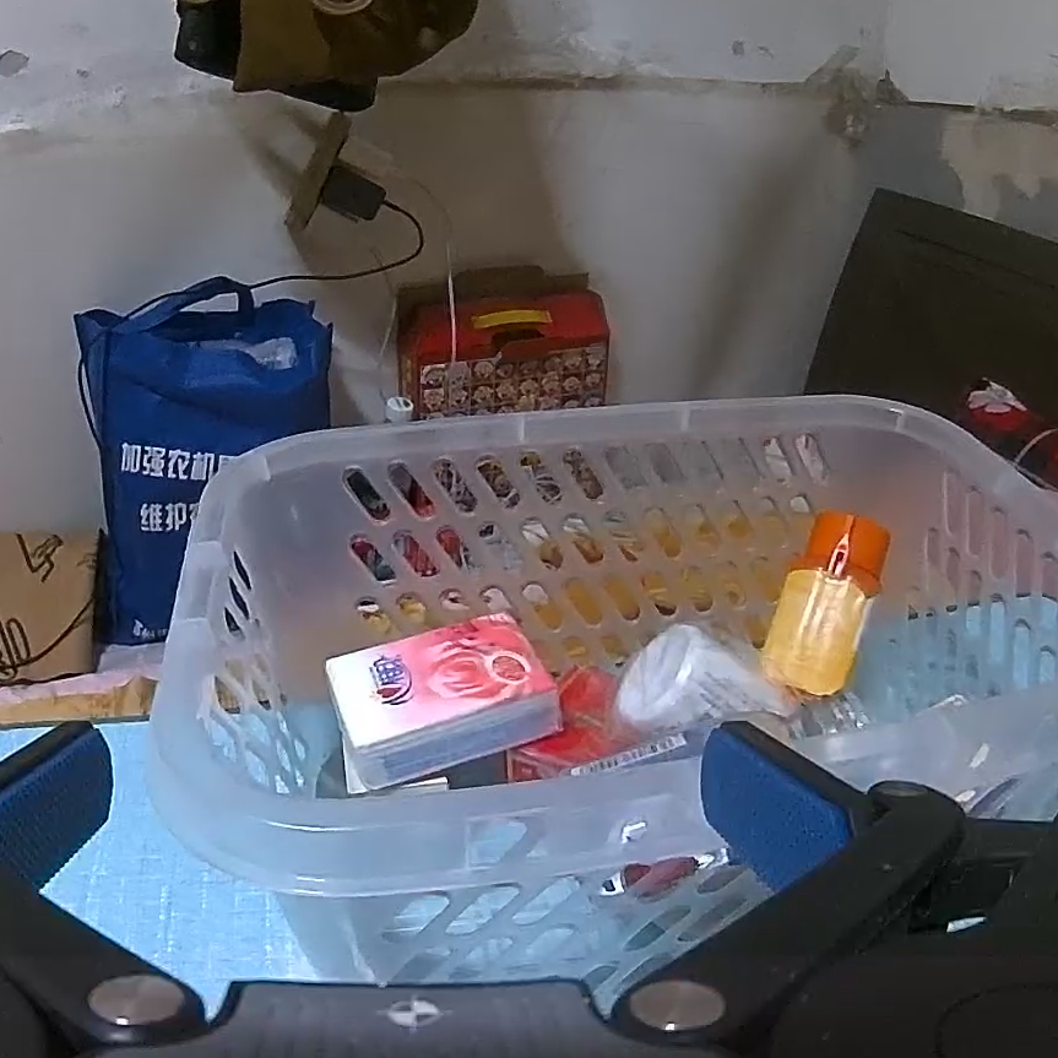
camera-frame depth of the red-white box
12.4 inches
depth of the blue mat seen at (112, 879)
12.6 inches
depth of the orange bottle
12.5 inches
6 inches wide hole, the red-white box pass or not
yep
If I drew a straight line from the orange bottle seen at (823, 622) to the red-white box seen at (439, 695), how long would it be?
5.8 inches
